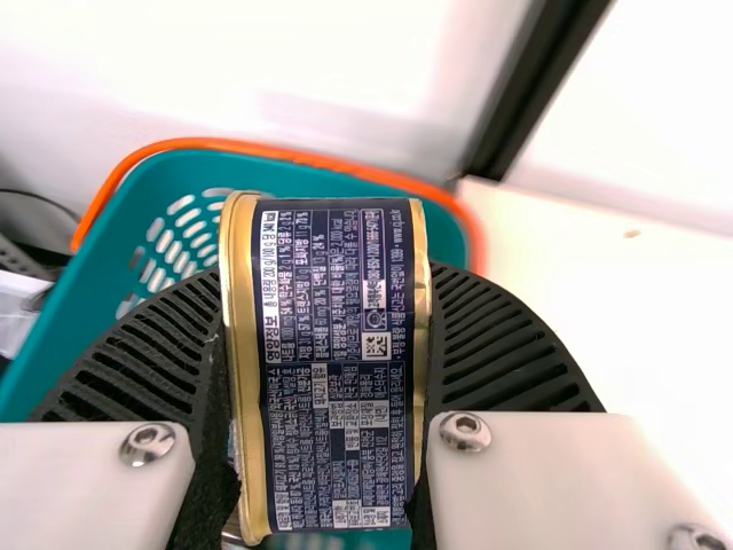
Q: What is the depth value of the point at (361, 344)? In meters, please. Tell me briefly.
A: Estimated at 0.106 m.
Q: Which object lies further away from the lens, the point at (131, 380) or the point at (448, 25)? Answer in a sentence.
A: The point at (448, 25) is the more distant one.
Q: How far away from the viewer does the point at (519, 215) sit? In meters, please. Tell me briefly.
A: 0.419 m from the camera.
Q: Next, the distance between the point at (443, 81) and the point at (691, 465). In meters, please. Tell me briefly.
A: About 0.364 m apart.
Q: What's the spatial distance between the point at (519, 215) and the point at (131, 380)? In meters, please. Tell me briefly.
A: Somewhere around 0.390 m.
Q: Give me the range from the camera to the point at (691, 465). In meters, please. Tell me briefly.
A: Estimated at 0.338 m.
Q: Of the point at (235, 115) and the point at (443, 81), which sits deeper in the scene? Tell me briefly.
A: Looks like the point at (235, 115).
